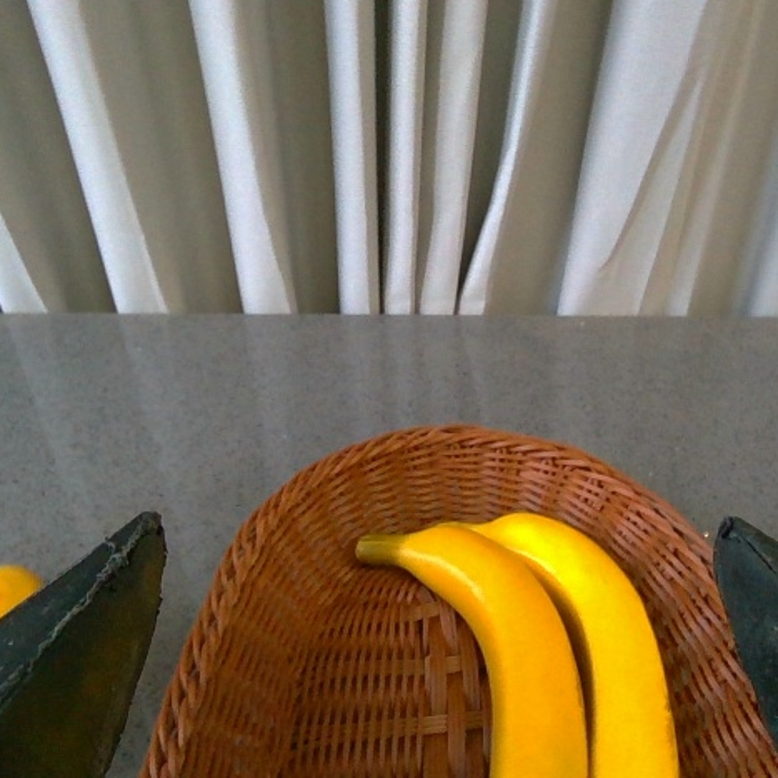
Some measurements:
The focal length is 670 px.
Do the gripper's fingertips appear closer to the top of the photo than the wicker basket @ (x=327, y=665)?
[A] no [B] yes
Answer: [B]
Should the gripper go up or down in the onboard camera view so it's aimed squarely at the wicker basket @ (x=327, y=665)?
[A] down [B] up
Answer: [A]
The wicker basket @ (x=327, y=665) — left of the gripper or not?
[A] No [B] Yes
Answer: [B]
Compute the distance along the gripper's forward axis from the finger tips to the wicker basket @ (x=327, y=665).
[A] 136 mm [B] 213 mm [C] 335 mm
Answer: [A]
